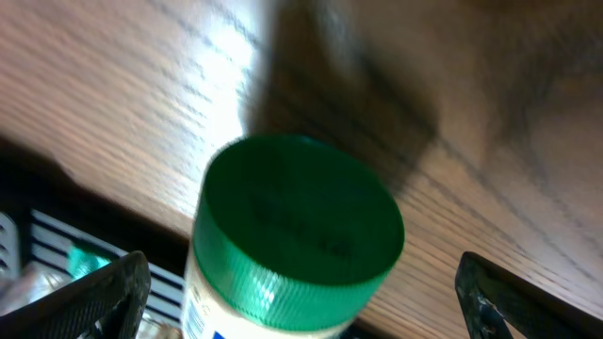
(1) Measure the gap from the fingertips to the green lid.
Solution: 2.0 cm
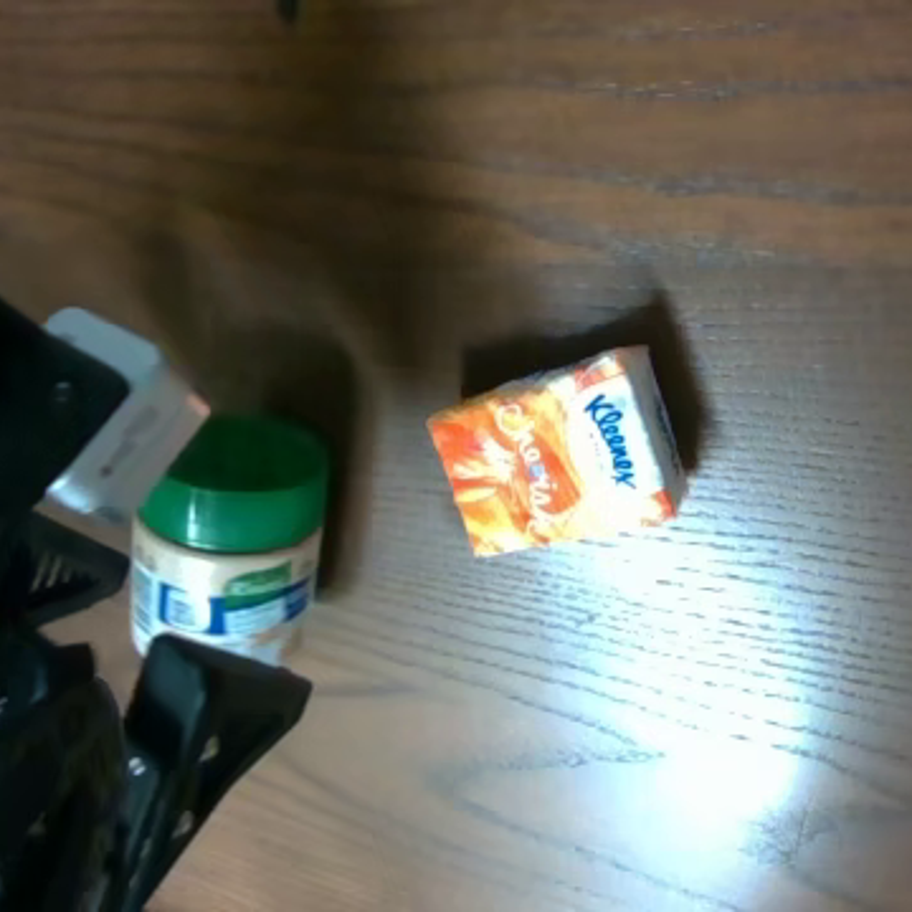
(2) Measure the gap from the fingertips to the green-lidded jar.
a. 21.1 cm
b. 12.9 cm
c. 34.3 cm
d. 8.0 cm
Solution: a. 21.1 cm
